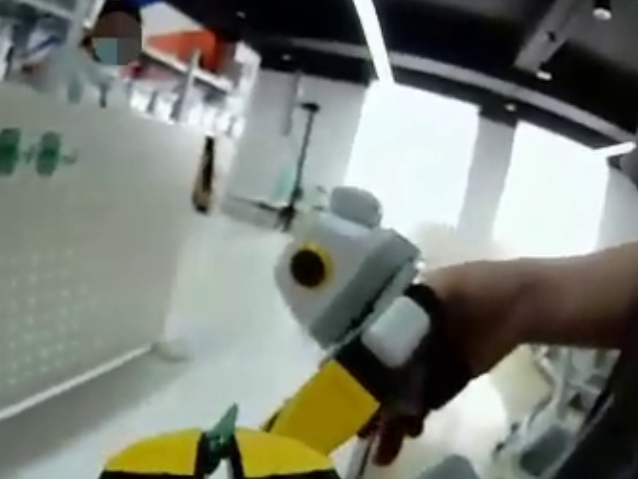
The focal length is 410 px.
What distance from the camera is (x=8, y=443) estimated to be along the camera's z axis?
30.6cm

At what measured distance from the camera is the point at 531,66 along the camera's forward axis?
394.0cm

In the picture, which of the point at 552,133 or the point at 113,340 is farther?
the point at 552,133

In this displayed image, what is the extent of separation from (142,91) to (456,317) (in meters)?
3.552

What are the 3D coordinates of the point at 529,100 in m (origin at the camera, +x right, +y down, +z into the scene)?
(2.806, -1.692, 4.512)

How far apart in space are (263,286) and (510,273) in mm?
963

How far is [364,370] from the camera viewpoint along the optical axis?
149 millimetres

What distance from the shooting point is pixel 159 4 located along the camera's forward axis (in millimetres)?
3493

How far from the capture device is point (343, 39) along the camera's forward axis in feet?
15.000

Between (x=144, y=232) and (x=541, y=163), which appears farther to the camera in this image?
(x=541, y=163)

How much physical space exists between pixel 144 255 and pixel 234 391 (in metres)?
0.255

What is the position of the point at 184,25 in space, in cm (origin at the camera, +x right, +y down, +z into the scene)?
(-138.6, -243.8, 397.3)

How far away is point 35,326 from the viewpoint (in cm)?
36.9

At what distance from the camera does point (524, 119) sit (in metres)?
5.003

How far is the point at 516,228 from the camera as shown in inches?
201.93

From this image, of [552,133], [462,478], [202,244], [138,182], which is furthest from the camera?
[552,133]

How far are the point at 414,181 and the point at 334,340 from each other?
5.437 meters

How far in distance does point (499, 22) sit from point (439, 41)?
3.075 feet

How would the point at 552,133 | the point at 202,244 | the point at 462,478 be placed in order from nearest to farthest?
the point at 462,478 → the point at 202,244 → the point at 552,133

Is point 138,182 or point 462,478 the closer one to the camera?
point 462,478

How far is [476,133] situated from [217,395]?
5.554m

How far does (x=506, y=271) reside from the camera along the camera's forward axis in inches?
9.79

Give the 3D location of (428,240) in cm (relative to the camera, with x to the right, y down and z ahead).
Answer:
(149.6, 1.3, 540.5)
